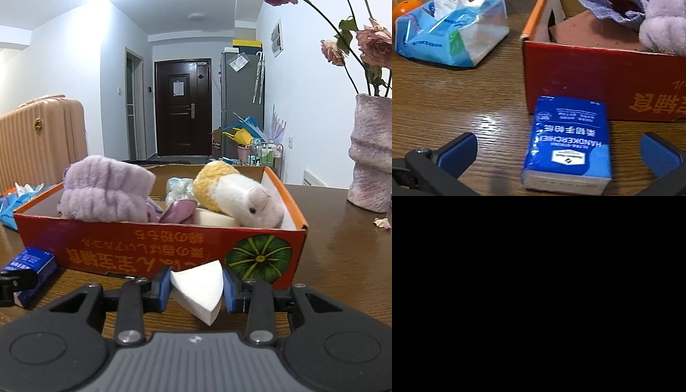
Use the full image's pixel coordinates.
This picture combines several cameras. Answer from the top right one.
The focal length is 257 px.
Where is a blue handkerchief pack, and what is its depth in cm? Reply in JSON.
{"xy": [568, 144], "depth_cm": 15.9}
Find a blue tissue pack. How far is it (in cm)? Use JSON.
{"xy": [451, 31], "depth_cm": 26.9}
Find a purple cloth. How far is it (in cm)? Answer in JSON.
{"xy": [609, 0], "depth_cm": 24.6}
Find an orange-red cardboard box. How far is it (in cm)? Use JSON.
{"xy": [664, 89], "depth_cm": 19.3}
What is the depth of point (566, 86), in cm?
19.8
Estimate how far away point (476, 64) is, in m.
0.28
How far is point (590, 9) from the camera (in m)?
0.23
